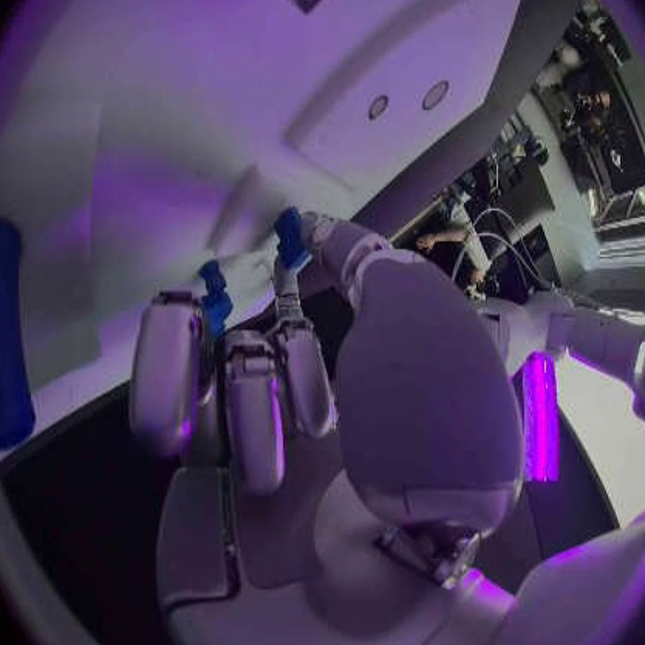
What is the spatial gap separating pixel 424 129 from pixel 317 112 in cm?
11.0

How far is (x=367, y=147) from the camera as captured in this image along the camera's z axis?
11.1 cm

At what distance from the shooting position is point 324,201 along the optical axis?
145 mm

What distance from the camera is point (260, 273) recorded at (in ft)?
0.654

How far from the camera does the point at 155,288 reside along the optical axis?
101mm

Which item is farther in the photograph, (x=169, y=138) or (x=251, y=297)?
(x=251, y=297)

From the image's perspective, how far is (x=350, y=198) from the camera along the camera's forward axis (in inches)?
6.76

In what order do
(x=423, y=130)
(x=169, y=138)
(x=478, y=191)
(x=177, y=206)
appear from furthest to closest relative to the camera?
(x=478, y=191) → (x=423, y=130) → (x=177, y=206) → (x=169, y=138)

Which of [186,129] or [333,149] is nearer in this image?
[186,129]

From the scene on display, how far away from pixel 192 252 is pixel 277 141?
6.8cm

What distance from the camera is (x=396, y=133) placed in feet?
0.367

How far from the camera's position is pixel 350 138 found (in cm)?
9.3

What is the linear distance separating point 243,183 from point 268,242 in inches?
2.16

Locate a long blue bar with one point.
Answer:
(2, 331)

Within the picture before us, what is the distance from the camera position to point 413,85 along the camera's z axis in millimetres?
73

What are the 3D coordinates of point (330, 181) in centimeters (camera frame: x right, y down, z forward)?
(0.5, -7.6, 12.9)

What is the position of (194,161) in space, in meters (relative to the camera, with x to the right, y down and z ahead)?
(-0.048, -0.047, 0.060)
